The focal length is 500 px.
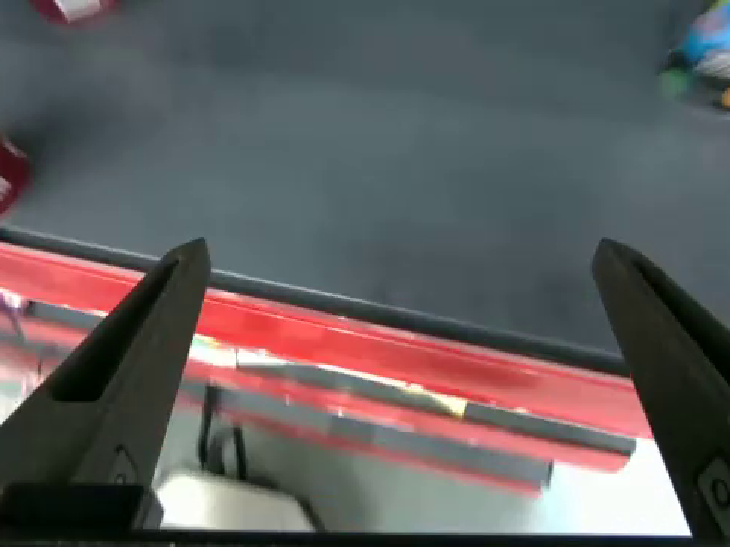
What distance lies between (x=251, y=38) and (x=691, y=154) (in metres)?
0.268

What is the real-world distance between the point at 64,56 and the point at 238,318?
23.0cm

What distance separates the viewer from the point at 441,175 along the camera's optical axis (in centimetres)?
27.3

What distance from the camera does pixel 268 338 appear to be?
262mm

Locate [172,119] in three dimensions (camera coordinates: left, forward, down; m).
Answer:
(0.117, 0.303, -0.094)

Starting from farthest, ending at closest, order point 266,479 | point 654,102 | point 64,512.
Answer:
point 266,479 → point 654,102 → point 64,512

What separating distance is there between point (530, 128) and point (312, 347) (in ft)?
0.558

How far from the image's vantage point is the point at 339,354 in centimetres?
25.6

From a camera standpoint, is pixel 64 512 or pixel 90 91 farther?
pixel 90 91

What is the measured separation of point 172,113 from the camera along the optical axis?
0.305 meters

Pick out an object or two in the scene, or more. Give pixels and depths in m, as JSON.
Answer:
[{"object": "red lip", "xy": [377, 328], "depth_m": 0.243}]

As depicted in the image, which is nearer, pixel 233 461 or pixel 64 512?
pixel 64 512

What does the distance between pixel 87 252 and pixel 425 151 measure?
0.196 meters

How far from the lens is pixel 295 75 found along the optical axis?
0.308 metres

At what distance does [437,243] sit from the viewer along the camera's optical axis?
257 mm

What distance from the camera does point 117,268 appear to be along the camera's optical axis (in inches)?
10.59

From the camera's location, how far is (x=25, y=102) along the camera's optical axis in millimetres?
321

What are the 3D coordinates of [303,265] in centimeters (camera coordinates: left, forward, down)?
(3.2, 25.8, -0.4)
